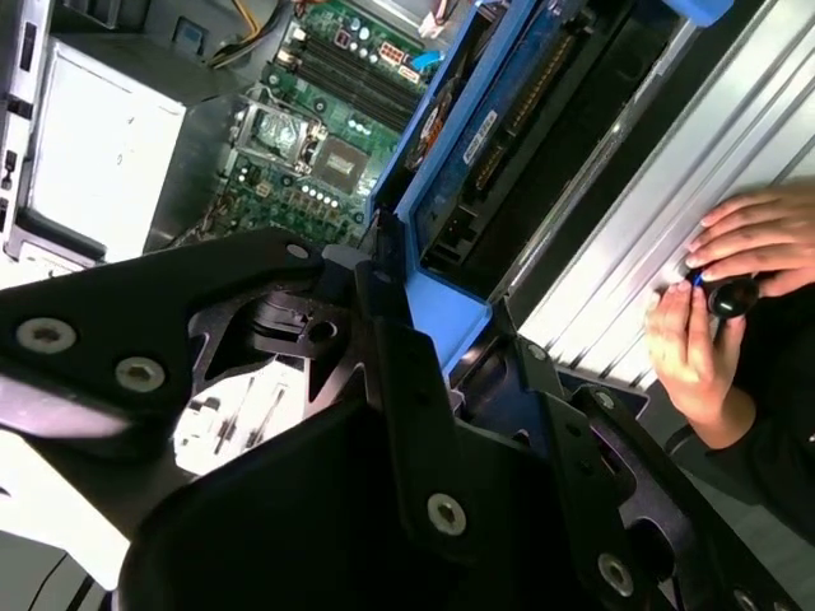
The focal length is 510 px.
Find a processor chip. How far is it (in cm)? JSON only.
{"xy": [340, 164], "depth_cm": 45.7}
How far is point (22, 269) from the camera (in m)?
0.344
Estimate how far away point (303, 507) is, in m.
0.064
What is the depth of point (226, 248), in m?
0.096
